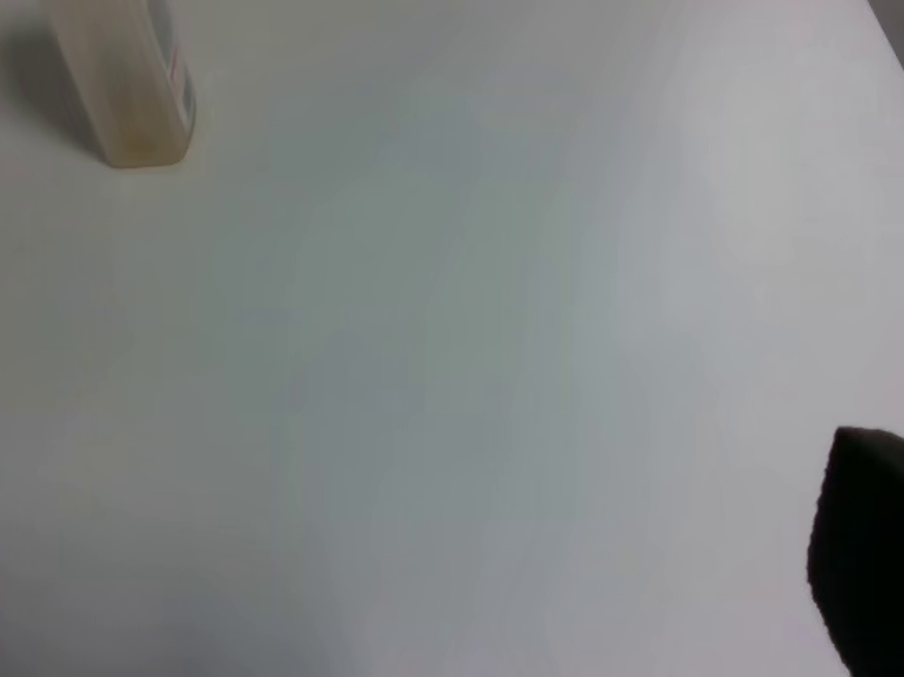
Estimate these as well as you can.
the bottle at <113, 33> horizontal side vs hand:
left
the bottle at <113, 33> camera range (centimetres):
44
